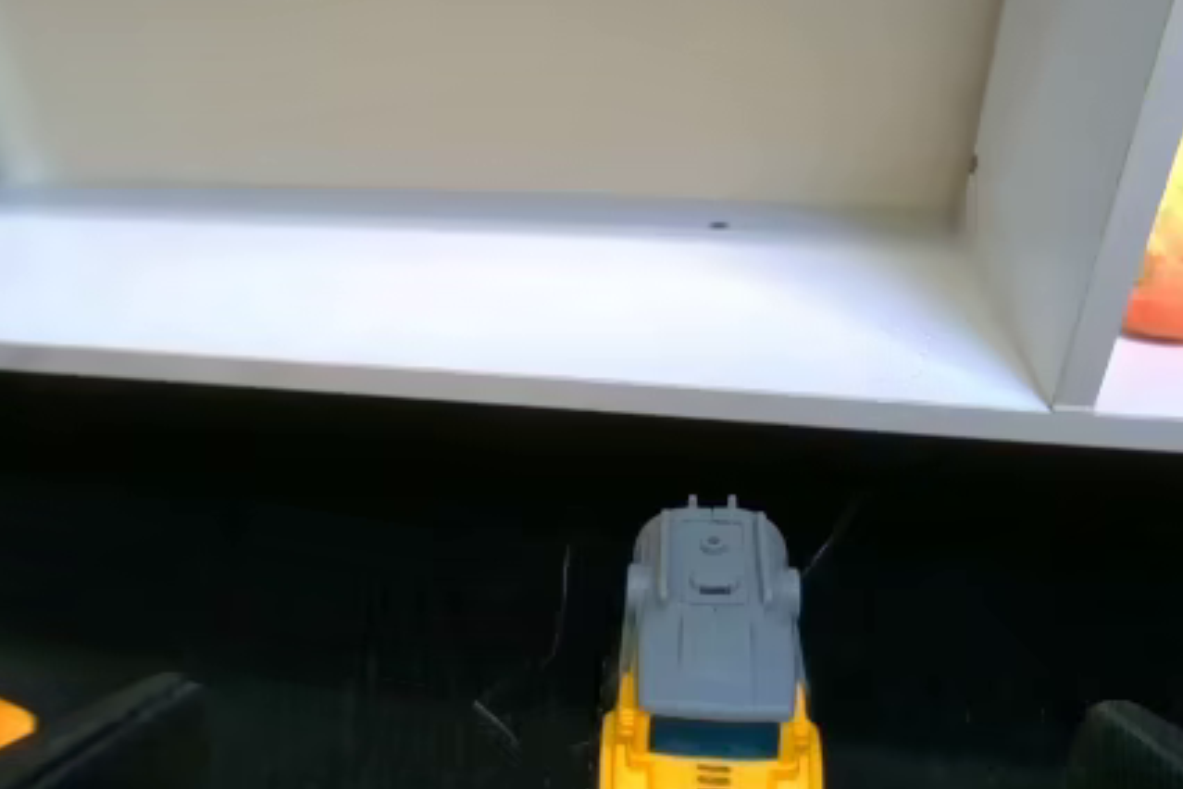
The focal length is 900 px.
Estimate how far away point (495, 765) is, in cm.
28.3
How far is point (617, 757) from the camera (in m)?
0.230
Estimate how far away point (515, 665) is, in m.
0.318
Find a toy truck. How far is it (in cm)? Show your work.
Pixel: (706, 734)
Opposite edges: (609, 705), (806, 705)
Span in pixels = 806 - 609 = 197 px
Real span ≈ 5.2 cm
Distance from the camera = focal length · real span / span in pixels = 900 · 5.2 / 197 = 23.8 cm
